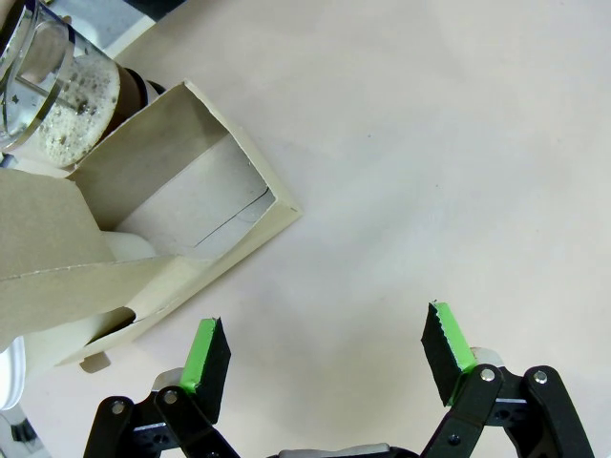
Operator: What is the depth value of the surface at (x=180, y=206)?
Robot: 25.5 centimeters
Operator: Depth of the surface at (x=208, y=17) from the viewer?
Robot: 26.3 centimeters
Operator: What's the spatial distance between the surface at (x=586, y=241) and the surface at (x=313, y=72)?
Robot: 25.6 centimeters
